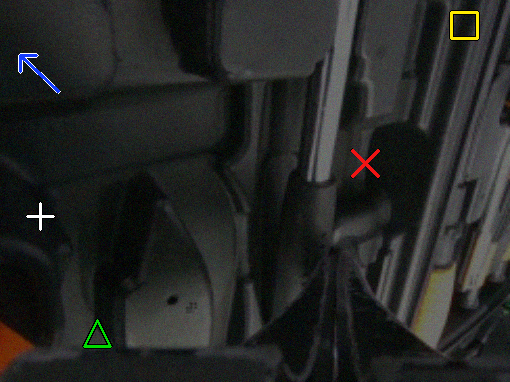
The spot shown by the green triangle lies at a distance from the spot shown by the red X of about 105 millimetres.
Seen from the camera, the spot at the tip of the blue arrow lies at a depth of 75 millimetres.
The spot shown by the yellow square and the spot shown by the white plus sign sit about 122 millimetres from each other.
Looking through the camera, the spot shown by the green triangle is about 128 millimetres away.
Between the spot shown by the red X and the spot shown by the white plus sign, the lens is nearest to the spot shown by the white plus sign.
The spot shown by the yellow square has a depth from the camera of 132 millimetres.
